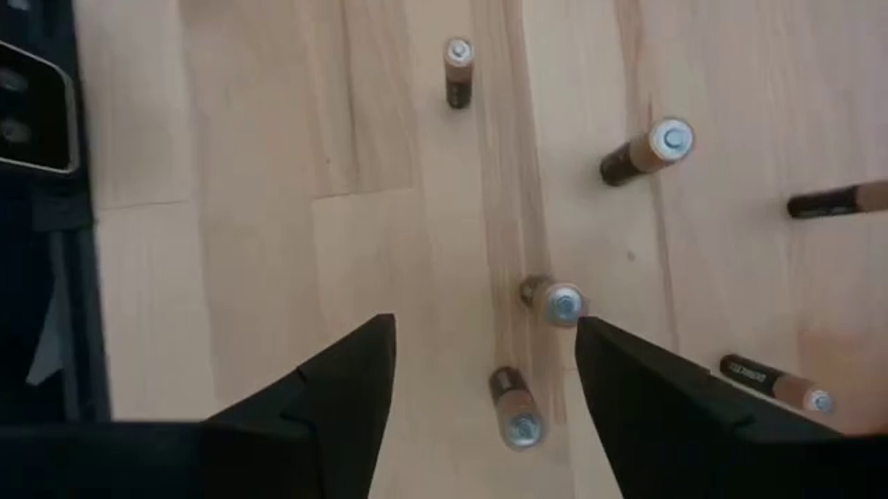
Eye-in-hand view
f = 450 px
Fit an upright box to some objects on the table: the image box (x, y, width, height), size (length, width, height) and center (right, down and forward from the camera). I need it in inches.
- copper and black battery: [599, 118, 95, 69], [0.5, 0.5, 1.9], [2.5, -1.2, 5.9] in
- copper and black battery: [488, 366, 57, 84], [0.5, 0.5, 1.8], [0.9, 2.0, 6.0] in
- copper and black battery: [444, 37, 31, 73], [0.4, 0.4, 1.6], [0.2, -2.3, 6.2] in

